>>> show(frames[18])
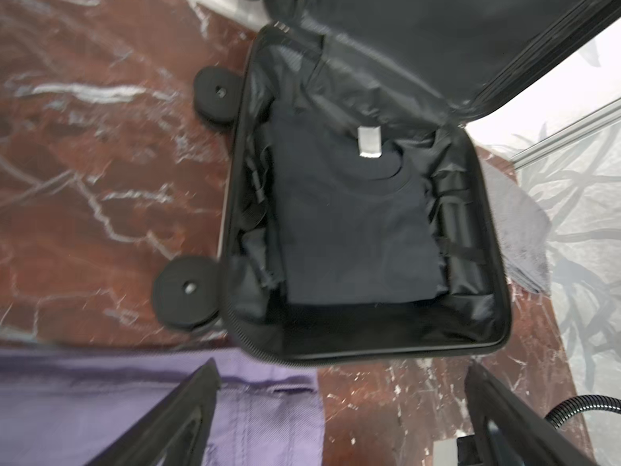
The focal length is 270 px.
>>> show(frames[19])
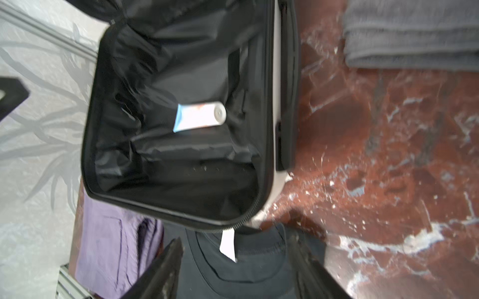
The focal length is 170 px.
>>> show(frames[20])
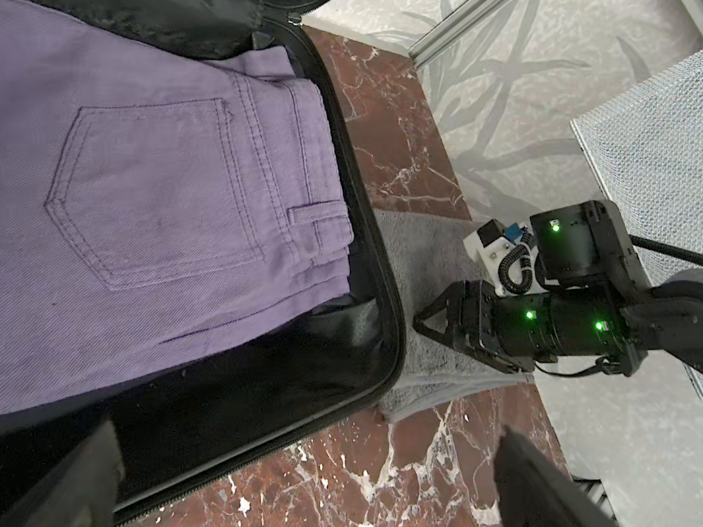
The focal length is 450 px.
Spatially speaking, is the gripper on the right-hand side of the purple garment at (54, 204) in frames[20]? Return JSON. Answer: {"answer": true}
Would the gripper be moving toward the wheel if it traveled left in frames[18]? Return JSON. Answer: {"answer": true}
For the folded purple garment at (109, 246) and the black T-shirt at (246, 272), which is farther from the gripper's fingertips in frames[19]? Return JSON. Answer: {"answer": "folded purple garment"}
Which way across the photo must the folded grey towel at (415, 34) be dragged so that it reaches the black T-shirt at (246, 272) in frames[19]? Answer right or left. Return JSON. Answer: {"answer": "left"}
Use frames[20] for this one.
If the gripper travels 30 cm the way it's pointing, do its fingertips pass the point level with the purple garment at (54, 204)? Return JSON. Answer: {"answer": true}
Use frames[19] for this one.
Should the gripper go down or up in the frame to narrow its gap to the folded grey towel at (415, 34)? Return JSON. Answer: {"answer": "up"}
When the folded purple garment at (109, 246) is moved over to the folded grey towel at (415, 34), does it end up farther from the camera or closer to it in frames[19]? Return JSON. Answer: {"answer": "closer"}
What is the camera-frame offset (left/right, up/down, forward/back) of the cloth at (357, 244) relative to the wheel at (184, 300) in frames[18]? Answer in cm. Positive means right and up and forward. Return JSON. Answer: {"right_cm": 15.1, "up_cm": 3.8, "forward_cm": 10.3}
